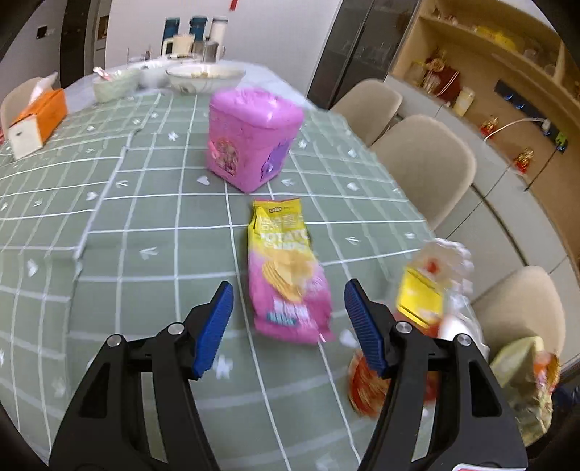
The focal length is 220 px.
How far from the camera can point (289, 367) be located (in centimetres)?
13.6

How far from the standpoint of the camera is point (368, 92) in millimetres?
968

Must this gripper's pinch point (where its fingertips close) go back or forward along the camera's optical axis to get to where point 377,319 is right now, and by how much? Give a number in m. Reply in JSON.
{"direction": "back", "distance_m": 0.050}

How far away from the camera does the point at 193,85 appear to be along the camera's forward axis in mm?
327

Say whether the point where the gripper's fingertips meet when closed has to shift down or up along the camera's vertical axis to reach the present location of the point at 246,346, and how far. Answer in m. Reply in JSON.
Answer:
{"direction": "down", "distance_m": 0.046}

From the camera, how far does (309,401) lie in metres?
0.122

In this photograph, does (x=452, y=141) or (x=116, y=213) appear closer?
(x=116, y=213)

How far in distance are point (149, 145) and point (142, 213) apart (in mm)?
130

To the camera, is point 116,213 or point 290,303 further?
point 116,213

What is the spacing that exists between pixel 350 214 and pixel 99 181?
0.305 m

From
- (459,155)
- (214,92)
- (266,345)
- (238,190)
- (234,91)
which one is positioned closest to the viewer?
(266,345)

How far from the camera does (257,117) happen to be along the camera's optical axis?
0.164m

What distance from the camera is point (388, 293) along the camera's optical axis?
7.91 inches

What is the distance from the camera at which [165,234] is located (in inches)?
6.84

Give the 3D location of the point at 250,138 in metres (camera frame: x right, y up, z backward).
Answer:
(-0.031, 0.076, -0.171)

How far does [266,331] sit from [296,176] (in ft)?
0.660

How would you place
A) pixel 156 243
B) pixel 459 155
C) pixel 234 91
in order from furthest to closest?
pixel 459 155, pixel 234 91, pixel 156 243

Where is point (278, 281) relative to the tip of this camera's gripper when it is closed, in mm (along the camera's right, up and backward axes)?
(-6, -1, -24)

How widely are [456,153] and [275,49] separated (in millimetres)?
1586

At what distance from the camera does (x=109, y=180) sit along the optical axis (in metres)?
0.189

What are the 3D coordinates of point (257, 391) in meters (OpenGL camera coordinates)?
(-0.021, -0.107, -0.120)

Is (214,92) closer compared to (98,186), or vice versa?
(98,186)

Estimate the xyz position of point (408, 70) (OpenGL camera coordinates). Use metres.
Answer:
(0.699, 0.934, -0.896)

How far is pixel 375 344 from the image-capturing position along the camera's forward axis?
71 millimetres

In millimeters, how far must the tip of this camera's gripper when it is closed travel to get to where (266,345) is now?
50

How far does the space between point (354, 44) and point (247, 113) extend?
1.599m

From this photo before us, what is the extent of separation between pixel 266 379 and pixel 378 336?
96 millimetres
